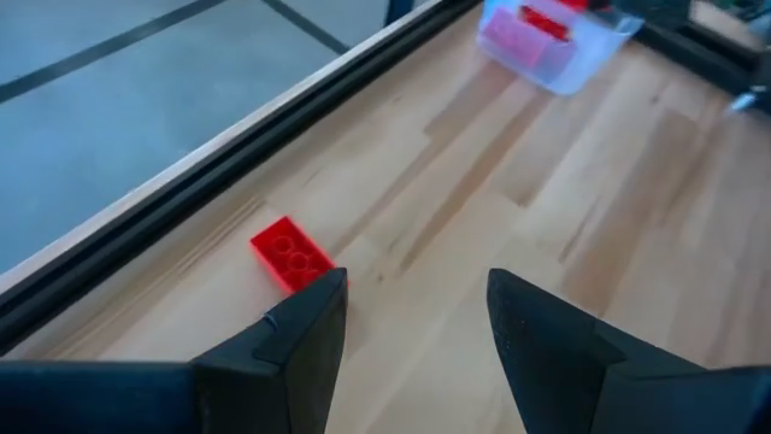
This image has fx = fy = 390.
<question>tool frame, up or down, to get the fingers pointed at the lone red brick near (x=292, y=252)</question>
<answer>Down.</answer>
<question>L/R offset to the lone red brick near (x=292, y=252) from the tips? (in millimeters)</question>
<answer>Left: 73 millimeters.</answer>
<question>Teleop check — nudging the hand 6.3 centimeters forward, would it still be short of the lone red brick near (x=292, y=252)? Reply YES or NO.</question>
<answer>YES.</answer>
